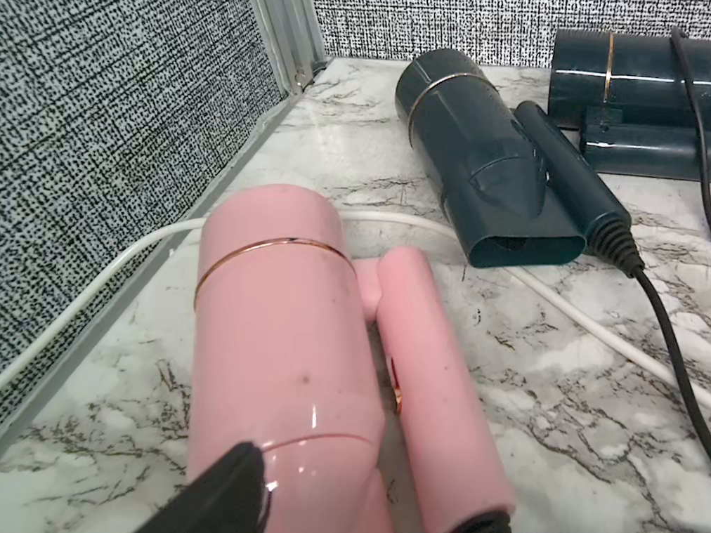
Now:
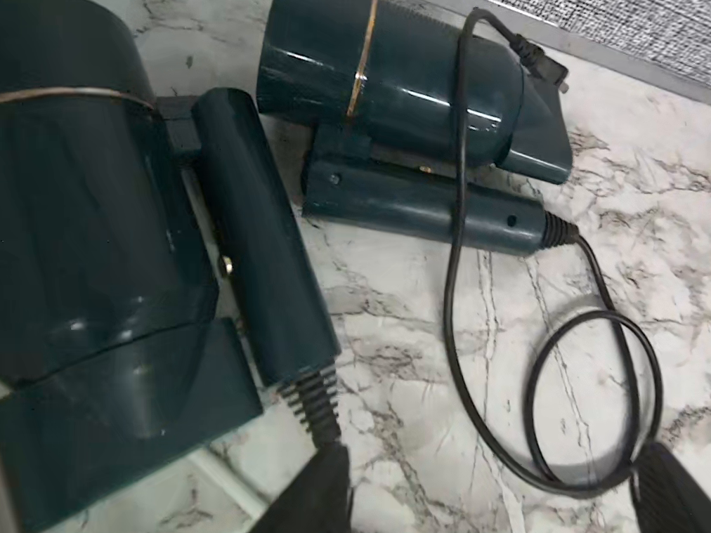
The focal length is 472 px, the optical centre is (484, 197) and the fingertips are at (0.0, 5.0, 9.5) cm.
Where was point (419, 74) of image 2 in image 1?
[650, 62]
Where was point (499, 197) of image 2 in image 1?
out of view
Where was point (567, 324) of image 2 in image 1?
out of view
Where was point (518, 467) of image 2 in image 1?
out of view
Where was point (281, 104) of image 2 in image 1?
[560, 111]
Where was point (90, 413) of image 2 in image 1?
[495, 196]
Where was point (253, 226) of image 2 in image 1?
[558, 155]
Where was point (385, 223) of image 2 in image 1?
[644, 163]
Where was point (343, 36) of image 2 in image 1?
[595, 53]
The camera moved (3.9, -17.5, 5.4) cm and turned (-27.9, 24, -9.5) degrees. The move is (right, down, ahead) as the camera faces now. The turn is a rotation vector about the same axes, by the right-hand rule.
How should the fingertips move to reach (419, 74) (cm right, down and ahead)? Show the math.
Same point in image 1: (650, 62)
Lens distortion: small
With the camera's turn undone = (650, 62) rotated by (27.9, -24, 9.5) degrees = (506, -209)
Disparity in y = -209 - 74 = -283 px
Pixels from centre = -209 - 197 = -406 px
Depth = (focal length × move down - pixels from centre × move ahead) / disparity = (472 × (-17.5) - (-406) × 5.4) / (-283) = (-8260 - (-2192.4)) / (-283) = -6067.6 / (-283) = 21.4 cm
Right of the camera ≈ -2.9 cm
Down from the camera ≈ -5.2 cm
From the fingertips = (right, down, depth) - fingertips = (-2.9, -5.2, 21.4) - (0.0, 5.0, 9.5) = (-2.9, -10.2, 11.9) cm
Would closing now pinch that exact spot? no
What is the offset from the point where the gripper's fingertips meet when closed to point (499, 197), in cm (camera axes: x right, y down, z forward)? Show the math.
Same point in image 1: out of view, so can't triangulate
Estimated depth ≈ 24.4 cm
Right of the camera = (x - centre x) × depth / focal length = (499 - 484) × 24.4 / 472 = 0.8 cm
Down from the camera = (y - centre y) × depth / focal length = (197 - 197) × 24.4 / 472 = 0.0 cm
From the fingertips = (right, down, depth) - fingertips = (0.8, 0.0, 24.4) - (0.0, 5.0, 9.5) = (0.8, -5.0, 14.9) cm
Would closing now pinch that exact spot? no
